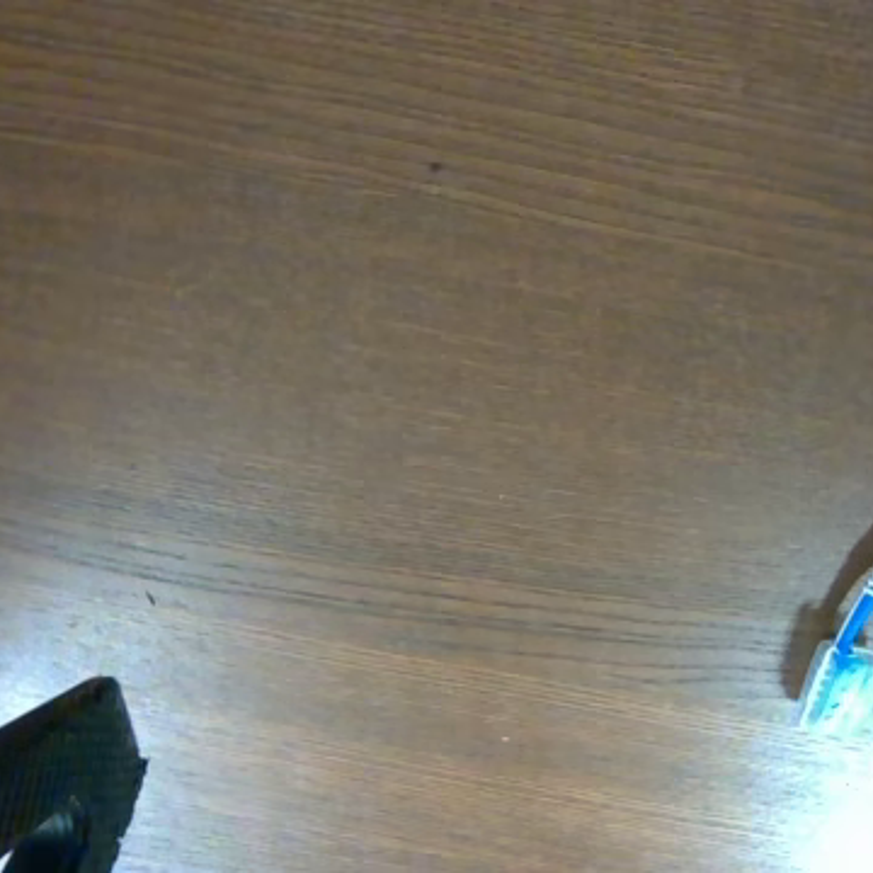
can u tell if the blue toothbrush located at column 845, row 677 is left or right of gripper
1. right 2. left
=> 1. right
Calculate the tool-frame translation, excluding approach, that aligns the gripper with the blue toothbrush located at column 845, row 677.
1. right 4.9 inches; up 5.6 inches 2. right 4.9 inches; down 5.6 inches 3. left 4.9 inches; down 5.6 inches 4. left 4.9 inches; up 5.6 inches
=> 2. right 4.9 inches; down 5.6 inches
